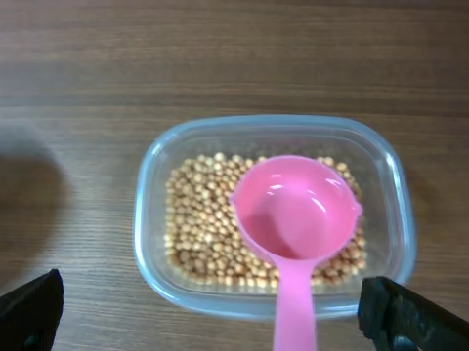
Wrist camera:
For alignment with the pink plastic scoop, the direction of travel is right.
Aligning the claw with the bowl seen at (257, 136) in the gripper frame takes 26 mm right and 7 mm up.
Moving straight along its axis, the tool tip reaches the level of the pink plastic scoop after 119 mm.
